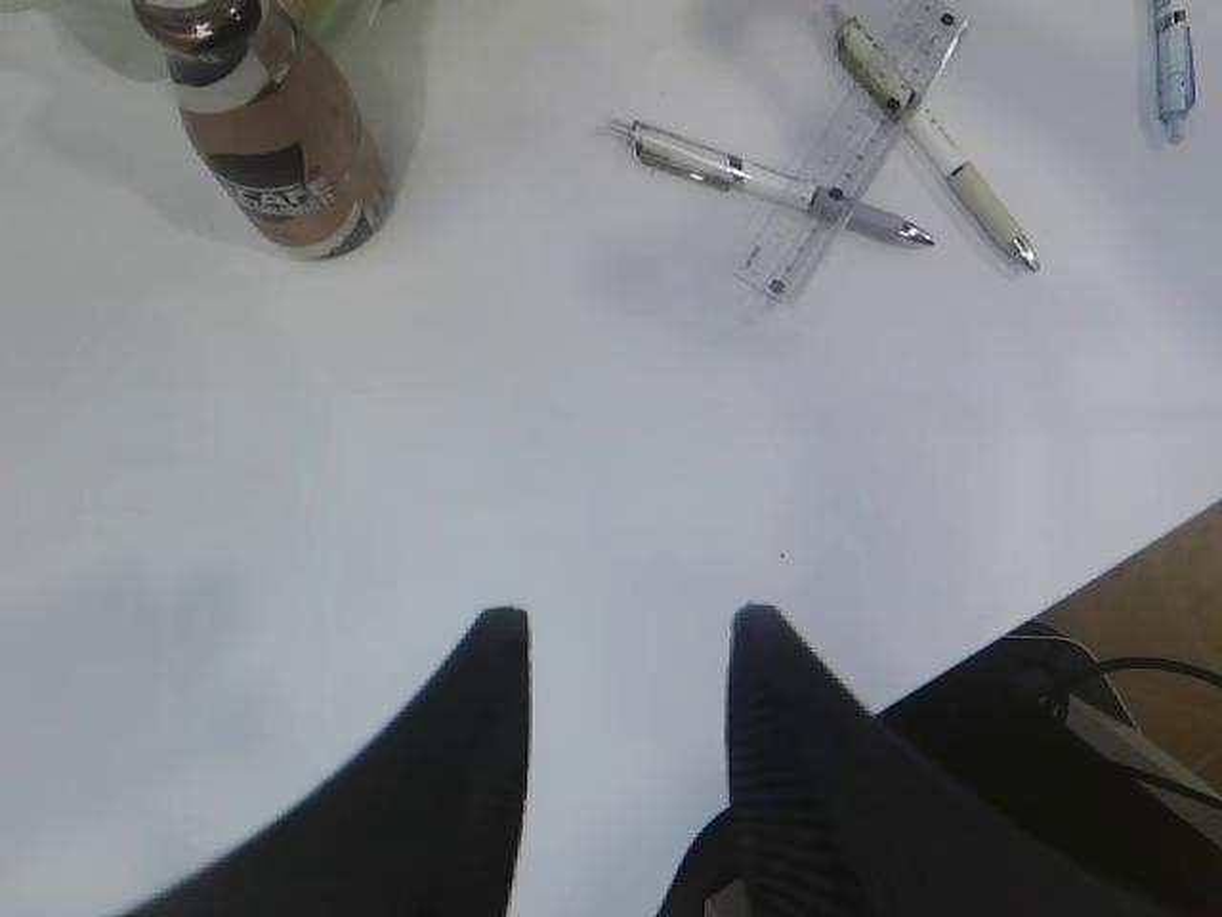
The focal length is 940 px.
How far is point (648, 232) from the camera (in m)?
0.41
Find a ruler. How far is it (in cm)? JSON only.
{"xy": [787, 247], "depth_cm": 40.6}
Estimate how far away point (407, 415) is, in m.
0.39
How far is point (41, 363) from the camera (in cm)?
38.6
